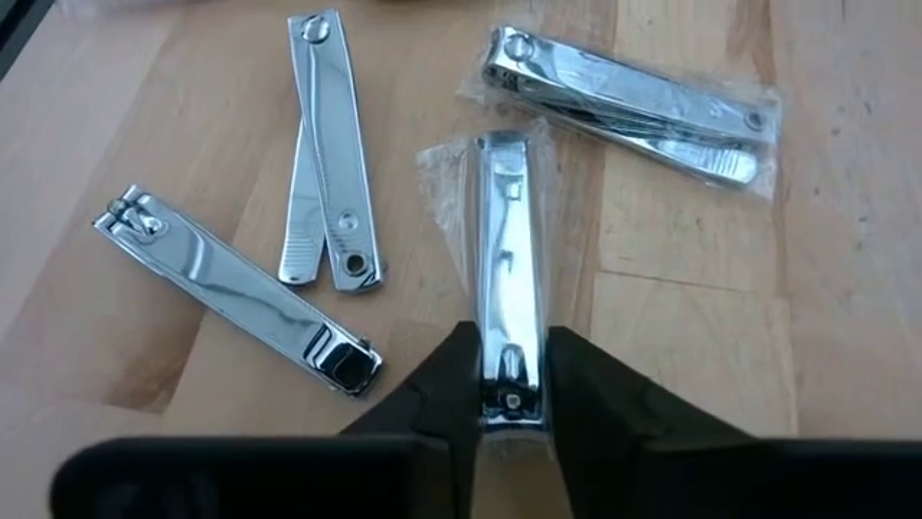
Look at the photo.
Operator: The slim silver clipper at x=706, y=131 less wide than 0.9 cm?
Robot: No
Operator: how long the slim silver clipper at x=706, y=131 is, in centimetres? Roughly is fine.
Robot: I'd put the slim silver clipper at x=706, y=131 at 8 cm.
Operator: Where along the depth axis is the slim silver clipper at x=706, y=131, counting from the camera, in centimetres? Roughly is fine.
Robot: The depth is 12 cm.
